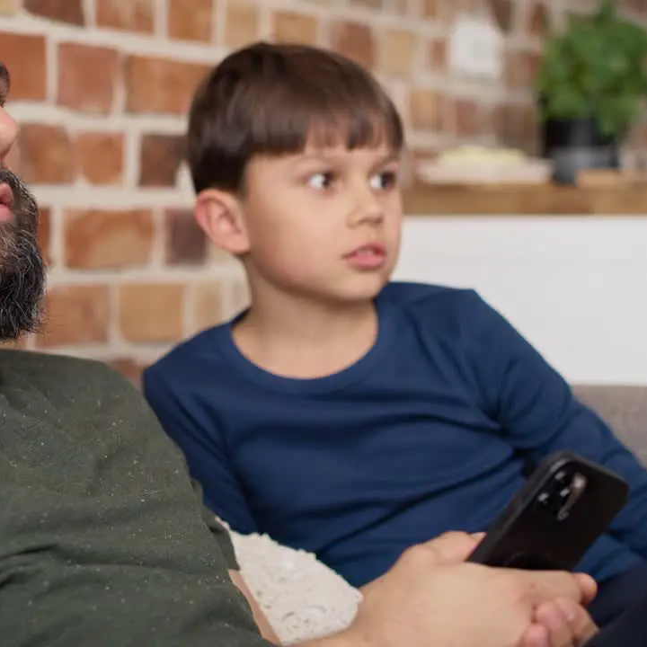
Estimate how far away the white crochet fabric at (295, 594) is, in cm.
133.9
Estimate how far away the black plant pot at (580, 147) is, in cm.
280.5
